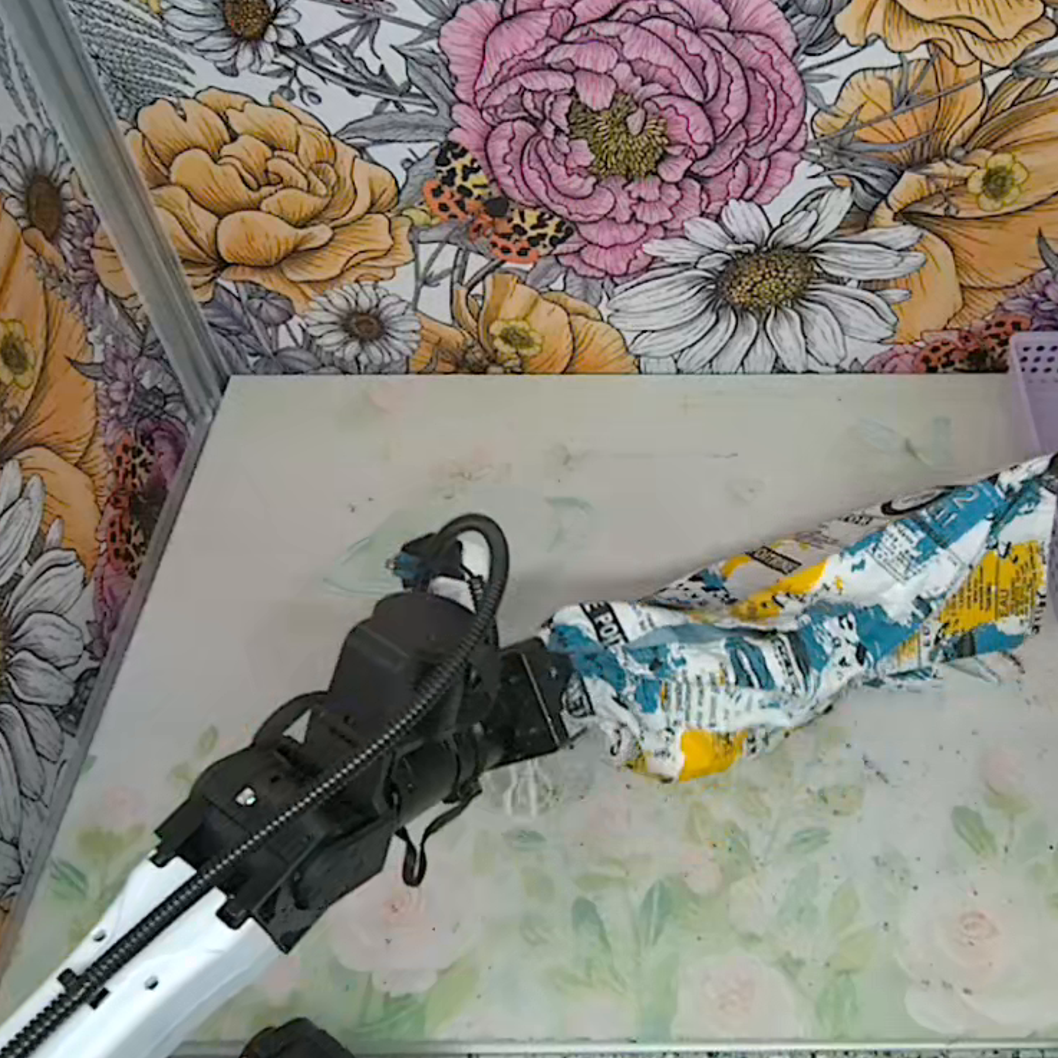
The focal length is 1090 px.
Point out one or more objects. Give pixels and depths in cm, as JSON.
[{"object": "white teal yellow printed garment", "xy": [691, 673], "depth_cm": 76.8}]
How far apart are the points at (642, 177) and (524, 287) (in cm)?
19.0
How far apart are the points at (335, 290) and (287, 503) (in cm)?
23.6
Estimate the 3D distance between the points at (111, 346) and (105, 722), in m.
0.366
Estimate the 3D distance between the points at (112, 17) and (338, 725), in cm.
74.6
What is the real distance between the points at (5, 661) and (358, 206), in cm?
52.4
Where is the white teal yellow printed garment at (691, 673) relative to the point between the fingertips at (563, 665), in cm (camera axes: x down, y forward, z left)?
1.1, 2.7, -8.7
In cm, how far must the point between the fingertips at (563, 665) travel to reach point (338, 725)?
22.6
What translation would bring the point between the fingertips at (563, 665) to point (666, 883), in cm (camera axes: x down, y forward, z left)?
19.9, 13.8, -6.7
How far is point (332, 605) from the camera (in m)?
1.047
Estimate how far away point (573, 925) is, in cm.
85.8
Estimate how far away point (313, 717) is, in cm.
53.9
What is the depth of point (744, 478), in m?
1.157
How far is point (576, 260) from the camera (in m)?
1.154
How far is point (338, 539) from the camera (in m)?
1.106
